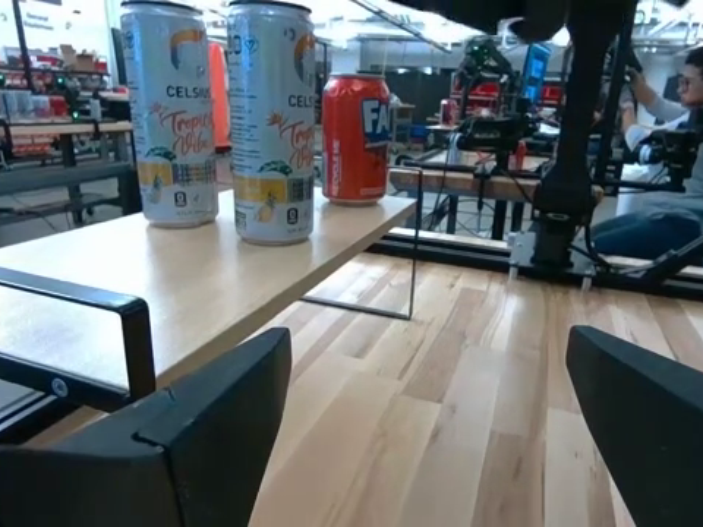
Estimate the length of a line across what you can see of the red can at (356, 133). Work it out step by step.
Physical size ≈ 11.9 cm
Edge pixels: (356, 75), (356, 204)
Apparent size = 204 - 75 = 129 px
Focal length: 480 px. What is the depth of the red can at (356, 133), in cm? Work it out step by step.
Depth = focal length · physical size / apparent size = 480 · 11.9 / 129 = 44.3 cm
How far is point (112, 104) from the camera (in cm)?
345.8
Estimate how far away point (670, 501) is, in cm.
7.4
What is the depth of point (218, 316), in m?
0.230
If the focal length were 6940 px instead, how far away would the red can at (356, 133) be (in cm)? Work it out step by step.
Depth = focal length · physical size / apparent size = 6940 · 11.9 / 129 = 640.2 cm
